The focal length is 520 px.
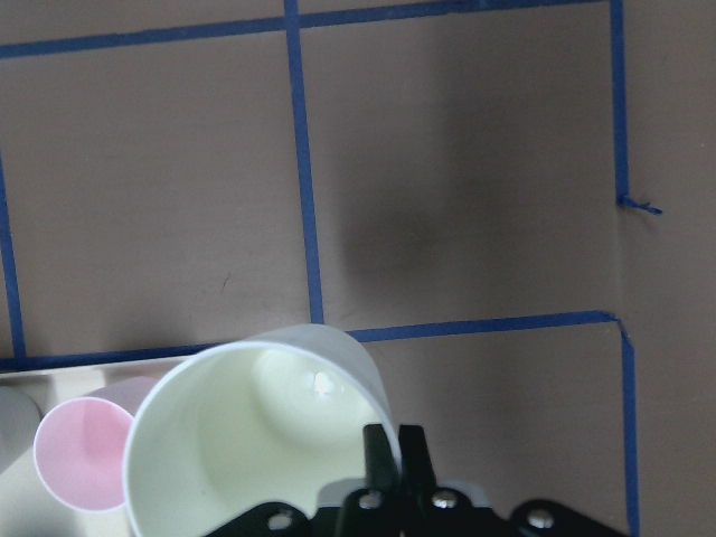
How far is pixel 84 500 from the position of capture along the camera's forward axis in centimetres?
33.8

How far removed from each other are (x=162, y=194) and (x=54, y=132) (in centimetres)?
9.5

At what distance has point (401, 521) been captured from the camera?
120 mm

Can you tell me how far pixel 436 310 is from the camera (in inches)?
15.88

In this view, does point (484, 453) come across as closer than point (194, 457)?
No

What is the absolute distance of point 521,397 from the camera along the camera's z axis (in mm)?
408

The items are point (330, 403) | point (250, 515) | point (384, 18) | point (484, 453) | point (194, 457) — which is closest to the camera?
point (250, 515)

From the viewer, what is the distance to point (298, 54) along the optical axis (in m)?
0.39

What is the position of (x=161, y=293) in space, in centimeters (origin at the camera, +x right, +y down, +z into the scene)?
(-15.5, 1.8, 40.5)

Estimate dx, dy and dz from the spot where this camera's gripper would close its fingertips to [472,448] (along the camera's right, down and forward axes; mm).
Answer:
(76, 83, 252)

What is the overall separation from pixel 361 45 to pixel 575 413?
328mm

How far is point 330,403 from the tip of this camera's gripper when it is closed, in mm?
65

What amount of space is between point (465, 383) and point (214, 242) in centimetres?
22.5

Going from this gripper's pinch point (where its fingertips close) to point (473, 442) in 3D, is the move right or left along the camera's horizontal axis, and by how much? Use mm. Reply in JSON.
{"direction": "right", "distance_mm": 77}

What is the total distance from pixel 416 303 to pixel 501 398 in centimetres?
10.1

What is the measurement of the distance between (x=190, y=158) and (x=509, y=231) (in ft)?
0.82

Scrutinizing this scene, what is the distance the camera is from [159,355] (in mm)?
409

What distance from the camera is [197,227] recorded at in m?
0.40

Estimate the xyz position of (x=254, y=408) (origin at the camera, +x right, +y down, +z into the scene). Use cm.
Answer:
(-4.4, 5.8, 21.6)

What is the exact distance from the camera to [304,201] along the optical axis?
397 millimetres

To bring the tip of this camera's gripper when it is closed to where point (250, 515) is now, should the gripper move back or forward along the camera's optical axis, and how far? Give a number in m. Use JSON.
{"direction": "back", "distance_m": 0.053}

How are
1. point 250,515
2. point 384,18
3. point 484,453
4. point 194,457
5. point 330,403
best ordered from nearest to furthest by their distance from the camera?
point 250,515, point 194,457, point 330,403, point 384,18, point 484,453

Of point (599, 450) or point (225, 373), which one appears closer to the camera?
point (225, 373)

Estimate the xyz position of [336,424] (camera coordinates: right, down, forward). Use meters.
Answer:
(-0.010, 0.065, 0.220)

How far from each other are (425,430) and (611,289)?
0.594ft

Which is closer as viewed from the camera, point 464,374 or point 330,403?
point 330,403

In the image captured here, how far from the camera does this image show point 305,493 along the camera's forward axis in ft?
0.69
